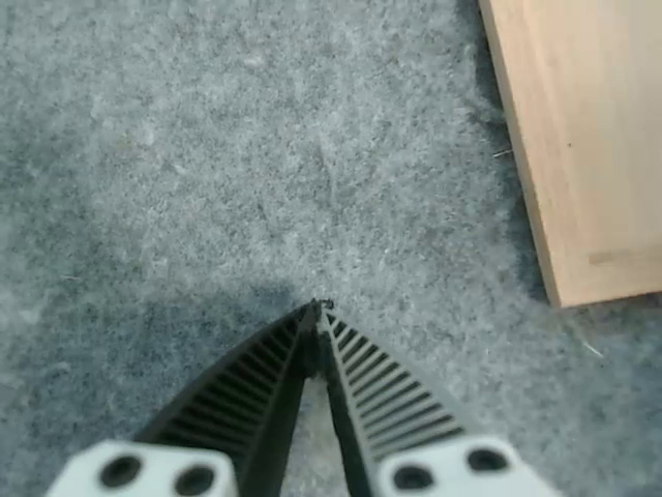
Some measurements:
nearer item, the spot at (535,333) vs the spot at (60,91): The spot at (535,333).
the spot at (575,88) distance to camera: 0.134 meters.
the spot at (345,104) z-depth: 0.142 meters.
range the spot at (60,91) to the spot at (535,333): 0.163 meters.
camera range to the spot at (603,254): 0.122 meters.
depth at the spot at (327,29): 0.145 meters.
